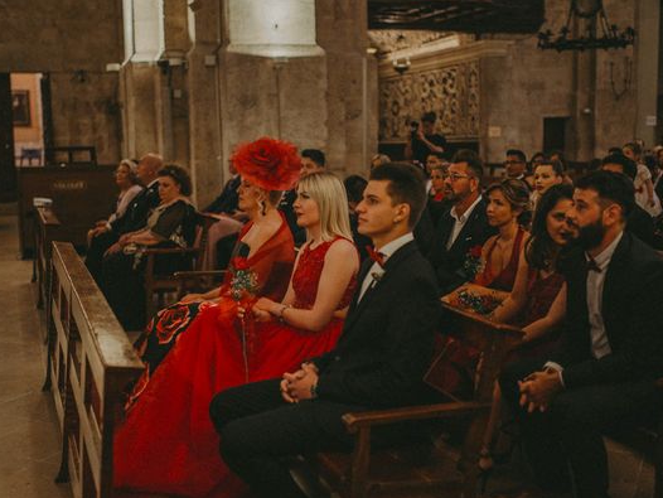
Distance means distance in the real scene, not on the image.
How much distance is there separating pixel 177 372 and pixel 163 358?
34 cm

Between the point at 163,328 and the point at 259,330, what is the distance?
559 mm

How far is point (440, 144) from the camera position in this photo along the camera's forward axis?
11.0 m

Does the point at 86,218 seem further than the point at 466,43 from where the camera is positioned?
No

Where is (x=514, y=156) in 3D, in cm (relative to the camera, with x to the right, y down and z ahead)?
(190, -95, 929)

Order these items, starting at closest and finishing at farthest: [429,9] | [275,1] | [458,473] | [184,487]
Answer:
1. [458,473]
2. [184,487]
3. [275,1]
4. [429,9]

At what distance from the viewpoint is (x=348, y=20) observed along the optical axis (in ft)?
40.3

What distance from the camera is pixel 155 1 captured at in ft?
44.2

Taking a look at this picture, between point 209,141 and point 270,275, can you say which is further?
point 209,141

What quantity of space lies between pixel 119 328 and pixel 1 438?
6.15 ft

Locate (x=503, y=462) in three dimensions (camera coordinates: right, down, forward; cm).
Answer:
(75, 93, 389)

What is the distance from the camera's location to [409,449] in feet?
9.34

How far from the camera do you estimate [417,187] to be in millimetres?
2952

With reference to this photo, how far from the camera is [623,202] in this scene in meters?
3.19

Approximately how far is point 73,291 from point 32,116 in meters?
21.4

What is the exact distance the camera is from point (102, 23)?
17738mm

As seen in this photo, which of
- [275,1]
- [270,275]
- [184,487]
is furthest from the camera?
[275,1]

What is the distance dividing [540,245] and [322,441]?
1623 millimetres

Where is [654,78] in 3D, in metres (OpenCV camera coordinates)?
(7.05, -3.71, 19.62)

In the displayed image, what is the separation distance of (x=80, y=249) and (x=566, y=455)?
8974mm

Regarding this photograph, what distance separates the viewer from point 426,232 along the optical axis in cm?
544

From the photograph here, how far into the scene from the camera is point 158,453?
352 centimetres

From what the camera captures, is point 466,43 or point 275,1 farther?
point 466,43
